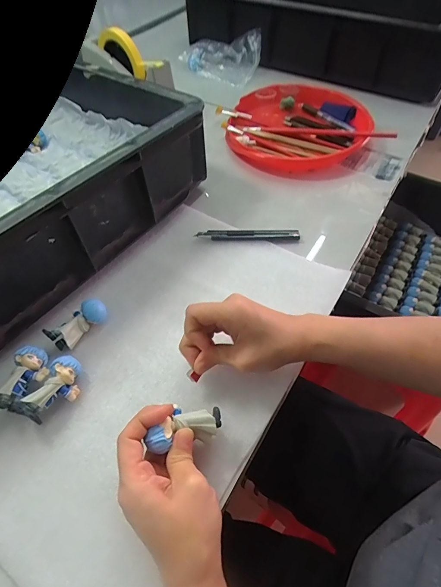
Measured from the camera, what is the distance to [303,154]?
589mm

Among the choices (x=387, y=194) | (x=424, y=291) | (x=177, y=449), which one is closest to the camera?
(x=177, y=449)

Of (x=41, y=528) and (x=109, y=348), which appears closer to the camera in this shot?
(x=41, y=528)

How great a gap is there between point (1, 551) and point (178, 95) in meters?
0.491

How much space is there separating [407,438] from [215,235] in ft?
1.217

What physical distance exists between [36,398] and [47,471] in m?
0.062

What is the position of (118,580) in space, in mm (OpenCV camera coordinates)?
(-74, 206, 248)

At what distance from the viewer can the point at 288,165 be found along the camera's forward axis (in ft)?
1.785

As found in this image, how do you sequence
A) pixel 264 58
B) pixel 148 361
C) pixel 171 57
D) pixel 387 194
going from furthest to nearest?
1. pixel 171 57
2. pixel 264 58
3. pixel 387 194
4. pixel 148 361

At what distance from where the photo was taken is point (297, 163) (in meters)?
0.544

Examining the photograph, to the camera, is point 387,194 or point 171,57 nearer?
point 387,194

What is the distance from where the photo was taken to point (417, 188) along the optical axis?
78.6 cm

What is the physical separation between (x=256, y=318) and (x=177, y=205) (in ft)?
0.885

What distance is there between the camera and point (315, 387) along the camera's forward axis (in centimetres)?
49.2

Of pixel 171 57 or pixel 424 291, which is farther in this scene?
pixel 171 57

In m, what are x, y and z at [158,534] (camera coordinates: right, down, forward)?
(-0.039, 0.152, 0.217)

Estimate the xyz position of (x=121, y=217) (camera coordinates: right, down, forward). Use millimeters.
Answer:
(-123, -94, 428)

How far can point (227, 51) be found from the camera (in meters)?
0.765

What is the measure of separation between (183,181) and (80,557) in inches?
16.89

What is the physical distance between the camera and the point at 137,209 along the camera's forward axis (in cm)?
43.8

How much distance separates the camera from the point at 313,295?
1.301ft

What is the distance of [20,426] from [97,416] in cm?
7.0

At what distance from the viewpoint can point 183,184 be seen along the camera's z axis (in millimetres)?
491
